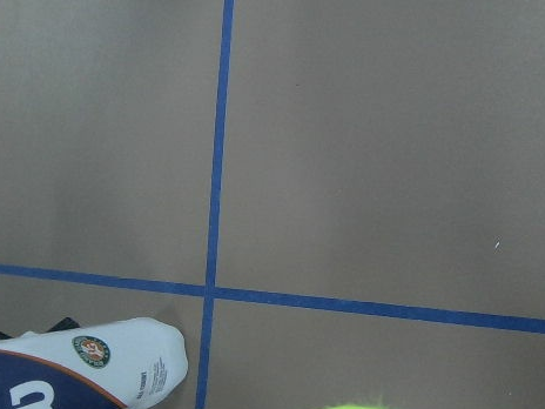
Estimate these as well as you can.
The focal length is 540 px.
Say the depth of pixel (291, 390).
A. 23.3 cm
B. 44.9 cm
B
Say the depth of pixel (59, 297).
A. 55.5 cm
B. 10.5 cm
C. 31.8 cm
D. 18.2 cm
A
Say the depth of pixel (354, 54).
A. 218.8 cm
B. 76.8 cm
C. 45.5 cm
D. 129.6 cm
C
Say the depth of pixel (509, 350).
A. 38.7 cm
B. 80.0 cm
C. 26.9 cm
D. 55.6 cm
A
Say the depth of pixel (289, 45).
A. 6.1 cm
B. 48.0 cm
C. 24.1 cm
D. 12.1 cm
B
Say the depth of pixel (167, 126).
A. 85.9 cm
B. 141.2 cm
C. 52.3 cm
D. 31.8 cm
C
